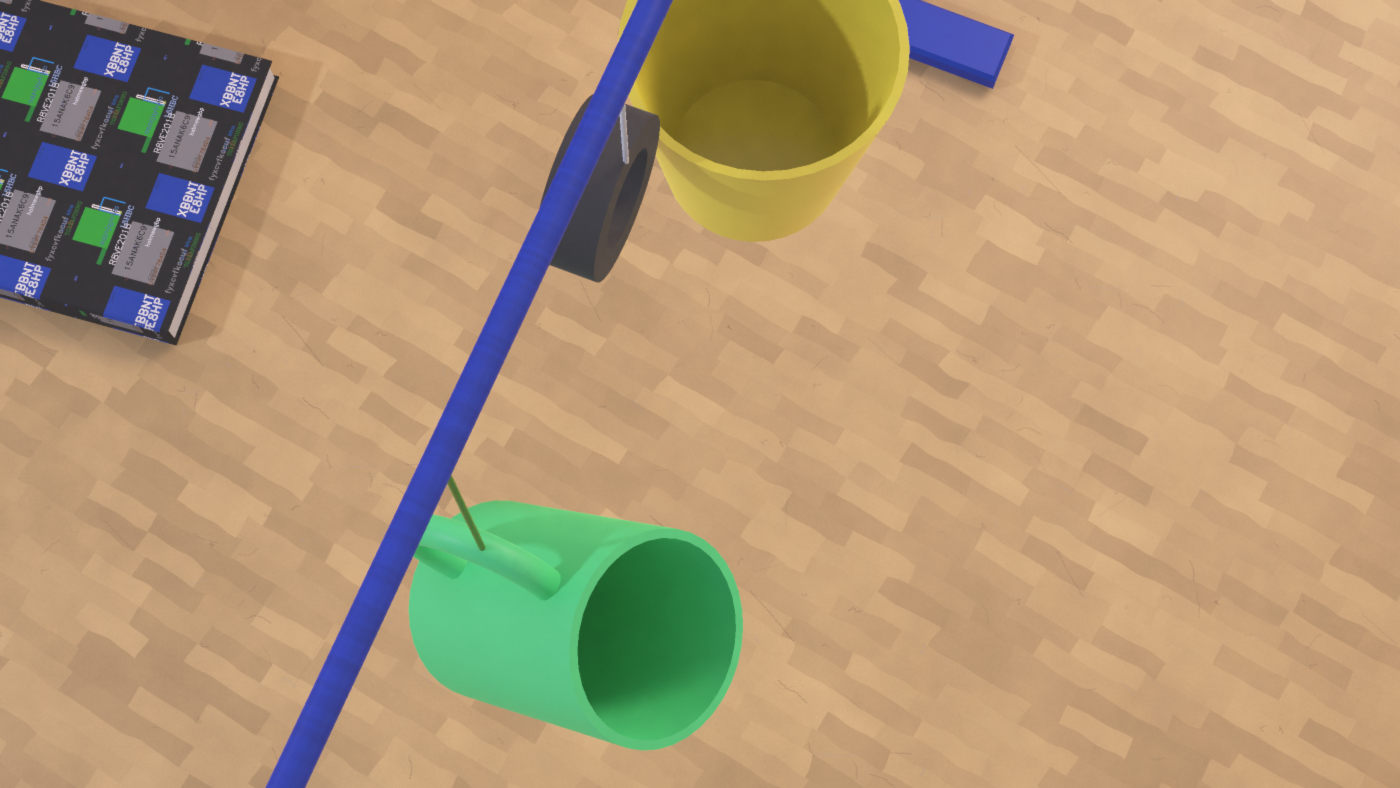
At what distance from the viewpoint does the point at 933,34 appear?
0.977 metres

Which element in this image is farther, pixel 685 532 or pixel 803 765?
pixel 803 765

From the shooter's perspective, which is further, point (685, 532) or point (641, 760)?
point (641, 760)

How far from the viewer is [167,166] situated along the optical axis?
0.944 meters

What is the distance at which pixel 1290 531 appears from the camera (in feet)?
2.992

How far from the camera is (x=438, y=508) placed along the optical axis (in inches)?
35.90

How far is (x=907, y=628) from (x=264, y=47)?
453mm

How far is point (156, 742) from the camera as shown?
87.7 cm

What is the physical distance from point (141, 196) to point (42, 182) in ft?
0.168

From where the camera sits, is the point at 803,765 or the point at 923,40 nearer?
the point at 803,765

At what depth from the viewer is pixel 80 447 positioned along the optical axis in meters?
0.919

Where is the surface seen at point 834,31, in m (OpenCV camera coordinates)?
(0.045, -0.122, 0.623)

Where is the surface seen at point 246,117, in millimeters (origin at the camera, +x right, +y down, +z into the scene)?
(-232, -142, 952)

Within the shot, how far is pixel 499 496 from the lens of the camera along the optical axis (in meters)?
0.914

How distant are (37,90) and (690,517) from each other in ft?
1.320

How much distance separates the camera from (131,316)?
3.019 feet

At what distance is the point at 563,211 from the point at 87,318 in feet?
1.790
